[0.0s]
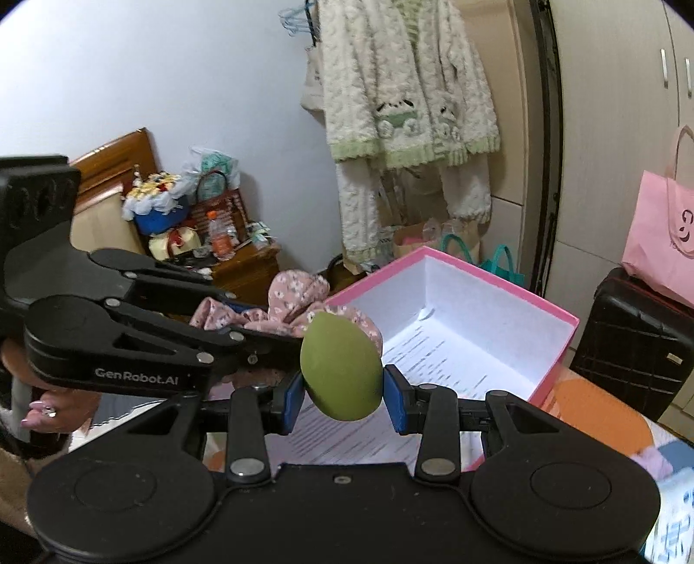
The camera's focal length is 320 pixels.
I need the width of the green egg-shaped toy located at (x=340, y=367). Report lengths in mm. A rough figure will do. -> Approx. 35 millimetres.
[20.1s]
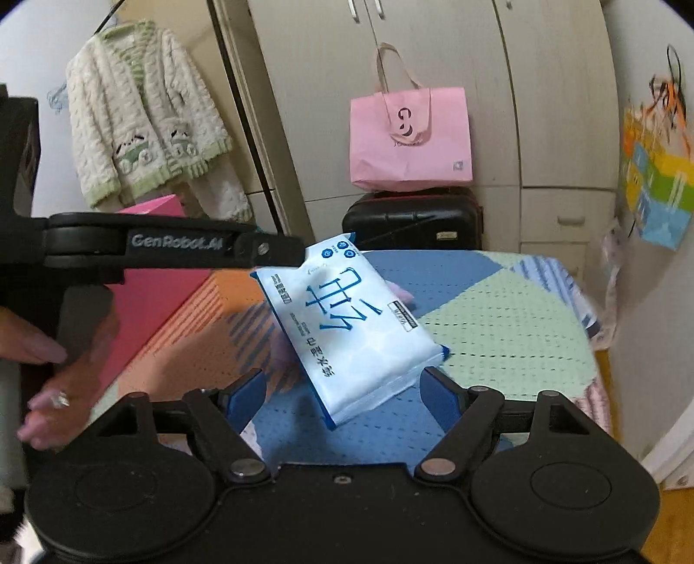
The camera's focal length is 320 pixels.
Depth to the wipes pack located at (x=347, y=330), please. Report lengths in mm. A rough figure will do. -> Approx. 188 millimetres.
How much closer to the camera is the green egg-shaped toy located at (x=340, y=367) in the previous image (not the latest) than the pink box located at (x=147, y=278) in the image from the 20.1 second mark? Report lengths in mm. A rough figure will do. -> 157 millimetres.
